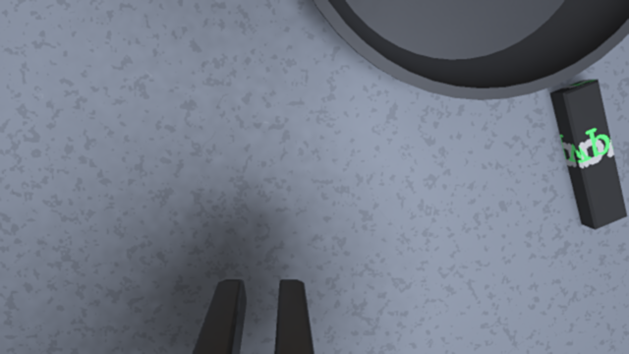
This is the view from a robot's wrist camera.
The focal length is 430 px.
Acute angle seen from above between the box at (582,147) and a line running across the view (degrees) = 69
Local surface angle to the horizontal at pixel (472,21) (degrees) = 0
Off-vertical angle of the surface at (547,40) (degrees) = 31
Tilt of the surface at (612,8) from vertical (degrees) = 21
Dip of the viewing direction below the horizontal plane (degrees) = 77
